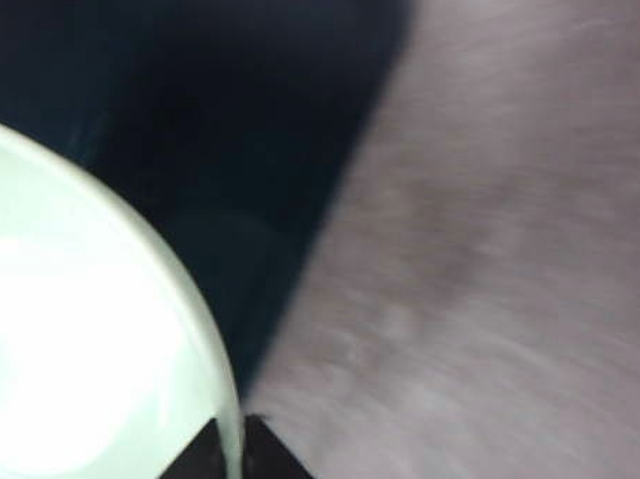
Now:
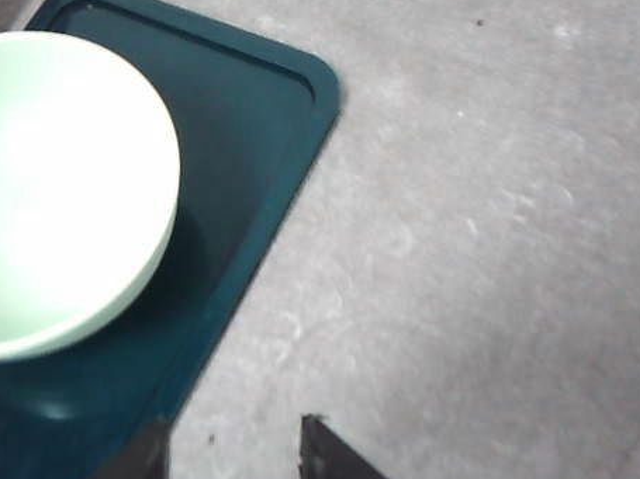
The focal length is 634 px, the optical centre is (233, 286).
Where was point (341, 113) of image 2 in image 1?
[412, 31]
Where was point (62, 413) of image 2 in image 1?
hidden
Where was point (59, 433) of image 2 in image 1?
hidden
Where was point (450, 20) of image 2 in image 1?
out of view
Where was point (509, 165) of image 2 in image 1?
out of view
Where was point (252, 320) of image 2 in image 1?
[293, 342]
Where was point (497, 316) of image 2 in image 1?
[615, 336]
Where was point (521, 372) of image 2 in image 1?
[638, 411]
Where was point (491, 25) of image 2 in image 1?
out of view
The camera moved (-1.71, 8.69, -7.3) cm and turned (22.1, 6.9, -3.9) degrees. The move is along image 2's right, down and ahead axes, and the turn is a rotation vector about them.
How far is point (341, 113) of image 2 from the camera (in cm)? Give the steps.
Same point in image 1: (412, 31)
Lens distortion: small
With the camera's turn undone = (412, 31) rotated by (-22.1, -6.9, 3.9) degrees = (329, 300)
Disparity in y = 300 − 113 = 187 px
Pixels from centre = 300 − 286 = 14 px
Depth = (focal length × move down − pixels from centre × move ahead) ÷ disparity = (634 × 8.69 − 14 × (-7.3)) ÷ 187 = (5509.46 − (-102.2)) ÷ 187 = 5611.66 ÷ 187 = 30.0 cm
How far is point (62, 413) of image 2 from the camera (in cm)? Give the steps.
Same point in image 1: hidden, so can't triangulate
Depth by eye ≈ 25.9 cm
